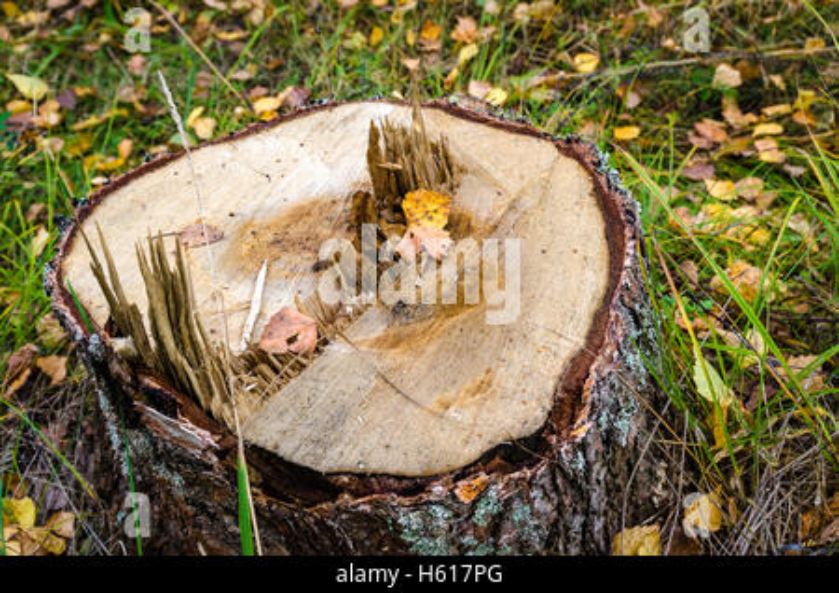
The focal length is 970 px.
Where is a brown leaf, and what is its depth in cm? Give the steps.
Pixel: (289, 332)
Edges: (260, 340), (316, 329)
Apparent span = √((316 − 260)² + (340 − 329)²) = 57 px
Physical span ≈ 3.8 cm
Depth = focal length × physical span ÷ apparent span = 970 × 3.8 ÷ 57 = 64.7 cm
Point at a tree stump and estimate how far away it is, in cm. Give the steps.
Pixel: (383, 364)
Edges: (58, 314), (646, 364)
Apparent span = √((646 − 58)² + (364 − 314)²) = 590 px
Physical span ≈ 39.8 cm
Depth = focal length × physical span ÷ apparent span = 970 × 39.8 ÷ 590 = 65.4 cm
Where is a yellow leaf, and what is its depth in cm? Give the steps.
Pixel: (711, 381)
Edges: (694, 349), (726, 407)
Apparent span = √((726 − 694)² + (407 − 349)²) = 66 px
Physical span ≈ 4.7 cm
Depth = focal length × physical span ÷ apparent span = 970 × 4.7 ÷ 66 = 69.1 cm
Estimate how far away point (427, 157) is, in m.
0.72
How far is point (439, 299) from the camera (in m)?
0.67
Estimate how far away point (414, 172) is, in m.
0.72
